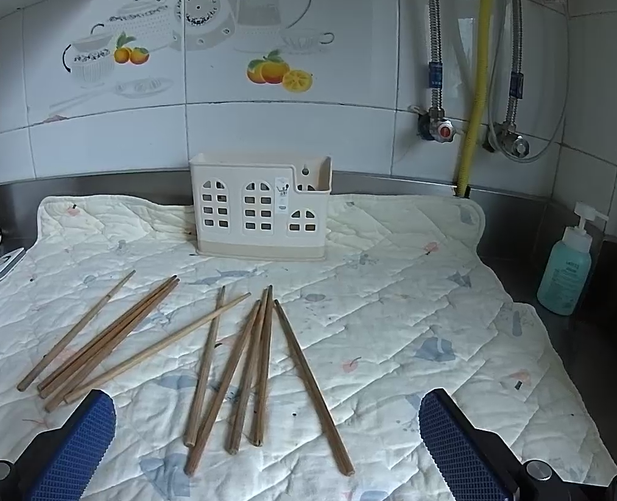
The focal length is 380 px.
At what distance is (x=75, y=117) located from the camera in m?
0.542

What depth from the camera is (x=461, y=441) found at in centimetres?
7.9

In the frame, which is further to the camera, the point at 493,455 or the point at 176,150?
the point at 176,150

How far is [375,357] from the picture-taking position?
35.4cm

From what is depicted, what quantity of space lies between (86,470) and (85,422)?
0.014 metres

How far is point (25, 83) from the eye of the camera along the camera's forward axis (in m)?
0.503

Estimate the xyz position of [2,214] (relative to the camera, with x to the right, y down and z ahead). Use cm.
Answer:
(-63.4, -9.5, 59.4)

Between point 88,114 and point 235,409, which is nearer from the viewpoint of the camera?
point 235,409

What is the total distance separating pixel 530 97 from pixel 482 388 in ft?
1.630

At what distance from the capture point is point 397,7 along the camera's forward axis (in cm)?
48.3

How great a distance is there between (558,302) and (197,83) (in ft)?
2.085

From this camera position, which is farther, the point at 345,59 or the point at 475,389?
the point at 345,59

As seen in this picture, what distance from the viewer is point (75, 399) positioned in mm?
264

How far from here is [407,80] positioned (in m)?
0.533

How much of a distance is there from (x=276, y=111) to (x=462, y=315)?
0.396 metres

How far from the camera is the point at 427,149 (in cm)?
57.8

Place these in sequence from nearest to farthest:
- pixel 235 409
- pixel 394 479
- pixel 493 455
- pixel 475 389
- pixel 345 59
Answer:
1. pixel 493 455
2. pixel 394 479
3. pixel 235 409
4. pixel 475 389
5. pixel 345 59

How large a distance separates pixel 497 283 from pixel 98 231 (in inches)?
25.81

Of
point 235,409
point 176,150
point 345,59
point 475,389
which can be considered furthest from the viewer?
point 176,150

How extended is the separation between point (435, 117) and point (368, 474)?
48.4 cm

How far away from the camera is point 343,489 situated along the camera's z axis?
0.718ft

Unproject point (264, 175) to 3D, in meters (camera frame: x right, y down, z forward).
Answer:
(-0.056, -0.099, 0.484)

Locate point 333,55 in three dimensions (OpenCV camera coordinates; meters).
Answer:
(0.045, -0.298, 0.519)
